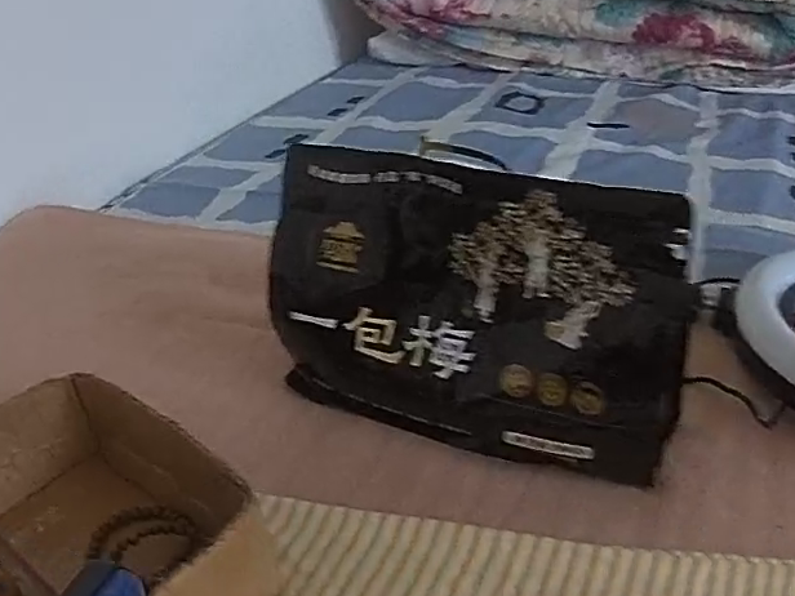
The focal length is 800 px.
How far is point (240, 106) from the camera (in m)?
1.01
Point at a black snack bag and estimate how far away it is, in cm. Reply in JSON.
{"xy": [514, 317], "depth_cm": 40.4}
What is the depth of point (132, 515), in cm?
37.9
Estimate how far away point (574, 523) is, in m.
0.39
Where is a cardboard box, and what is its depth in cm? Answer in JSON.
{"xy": [20, 486], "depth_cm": 38.5}
